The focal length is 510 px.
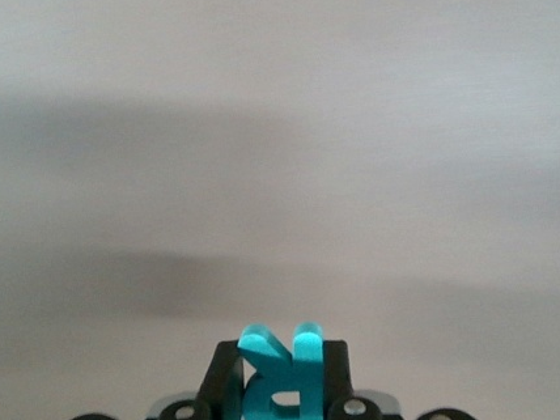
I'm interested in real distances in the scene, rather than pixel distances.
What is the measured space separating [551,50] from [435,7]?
0.209 ft

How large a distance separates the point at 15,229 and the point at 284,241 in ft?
0.437

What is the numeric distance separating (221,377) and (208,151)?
135 millimetres

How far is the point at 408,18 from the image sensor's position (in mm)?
239

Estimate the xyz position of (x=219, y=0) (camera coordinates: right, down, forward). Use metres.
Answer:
(-0.029, -0.100, 0.238)

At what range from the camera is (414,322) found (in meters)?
0.267

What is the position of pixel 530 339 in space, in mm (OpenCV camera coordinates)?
(136, 70, 269)

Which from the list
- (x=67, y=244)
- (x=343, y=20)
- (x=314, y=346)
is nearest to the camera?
(x=314, y=346)

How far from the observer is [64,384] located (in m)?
0.274

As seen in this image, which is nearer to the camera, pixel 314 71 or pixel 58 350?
pixel 314 71

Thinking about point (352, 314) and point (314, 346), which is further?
point (352, 314)

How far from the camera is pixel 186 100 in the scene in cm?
24.7

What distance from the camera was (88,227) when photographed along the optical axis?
259mm

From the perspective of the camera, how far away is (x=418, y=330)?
26.8cm

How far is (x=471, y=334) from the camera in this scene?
0.268 m

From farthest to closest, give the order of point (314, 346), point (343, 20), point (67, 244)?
point (67, 244)
point (343, 20)
point (314, 346)

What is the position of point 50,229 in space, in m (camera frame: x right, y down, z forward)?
(-0.113, 0.009, 0.259)

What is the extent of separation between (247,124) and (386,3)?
90 mm

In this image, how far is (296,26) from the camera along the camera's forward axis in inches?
9.45

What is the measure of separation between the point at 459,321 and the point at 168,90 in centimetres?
19.1

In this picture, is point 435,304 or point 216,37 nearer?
point 216,37

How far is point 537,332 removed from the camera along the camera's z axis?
26.8cm

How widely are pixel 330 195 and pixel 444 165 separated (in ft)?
0.197
